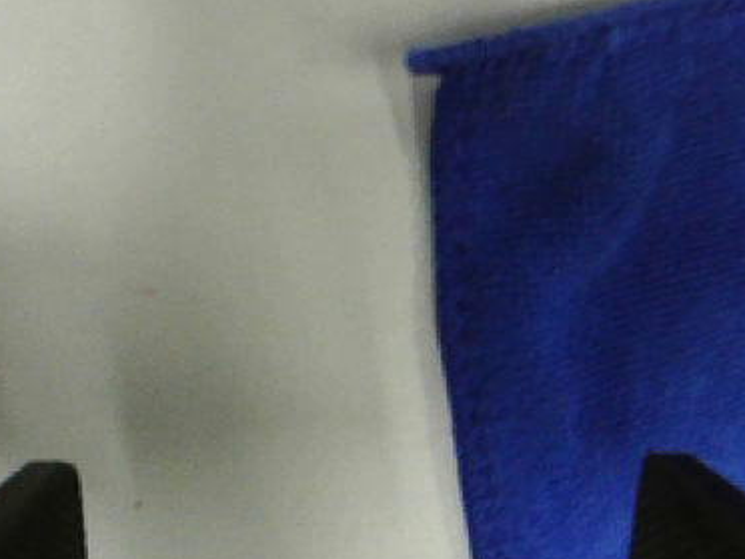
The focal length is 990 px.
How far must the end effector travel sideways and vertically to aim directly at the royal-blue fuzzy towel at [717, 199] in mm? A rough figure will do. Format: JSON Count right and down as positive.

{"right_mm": 52, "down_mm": -32}

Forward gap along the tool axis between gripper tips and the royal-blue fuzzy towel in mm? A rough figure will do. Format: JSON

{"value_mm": 33}

